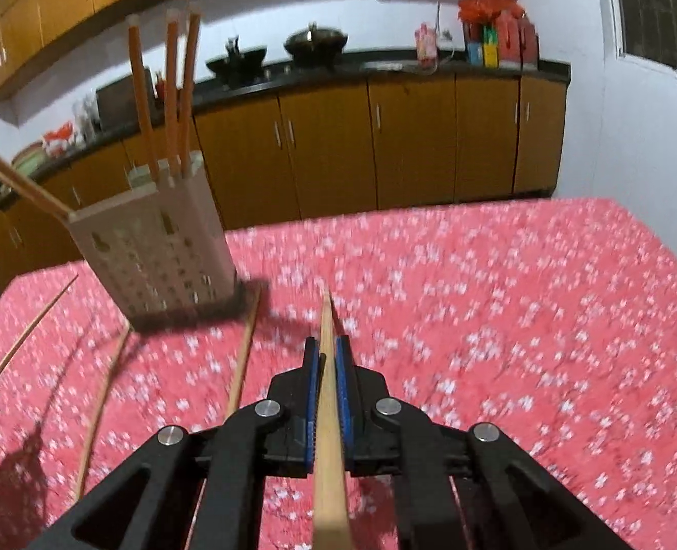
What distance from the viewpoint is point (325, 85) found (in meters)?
1.144

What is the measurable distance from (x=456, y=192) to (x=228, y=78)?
1295 millimetres

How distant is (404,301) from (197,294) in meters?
0.190

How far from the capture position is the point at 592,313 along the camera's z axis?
236 mm

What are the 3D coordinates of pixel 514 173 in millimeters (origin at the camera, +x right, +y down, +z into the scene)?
(982, -557, 1491)

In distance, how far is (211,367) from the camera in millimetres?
246

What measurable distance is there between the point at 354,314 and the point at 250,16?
73.88 inches

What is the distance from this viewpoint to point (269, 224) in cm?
151.7

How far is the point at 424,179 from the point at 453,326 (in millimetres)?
1357

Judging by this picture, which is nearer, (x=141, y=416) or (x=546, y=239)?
(x=141, y=416)

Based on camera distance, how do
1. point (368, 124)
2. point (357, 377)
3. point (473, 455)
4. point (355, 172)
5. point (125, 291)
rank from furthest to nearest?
point (355, 172) > point (368, 124) > point (125, 291) > point (357, 377) > point (473, 455)

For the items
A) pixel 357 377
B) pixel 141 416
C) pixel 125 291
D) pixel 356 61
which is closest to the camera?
pixel 357 377

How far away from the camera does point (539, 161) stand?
4.767 feet

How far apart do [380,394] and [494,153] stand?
1683mm

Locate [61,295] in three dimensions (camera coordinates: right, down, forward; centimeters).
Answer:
(-42.8, 3.6, 34.7)

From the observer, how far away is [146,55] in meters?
1.293

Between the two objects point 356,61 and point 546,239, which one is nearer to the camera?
point 546,239

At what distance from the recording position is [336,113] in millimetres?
1224

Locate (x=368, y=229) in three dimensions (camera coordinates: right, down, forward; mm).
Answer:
(38, -56, 386)

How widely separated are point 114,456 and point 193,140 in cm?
134.5

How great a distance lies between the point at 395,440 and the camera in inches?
2.84

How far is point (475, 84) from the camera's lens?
3.871 ft
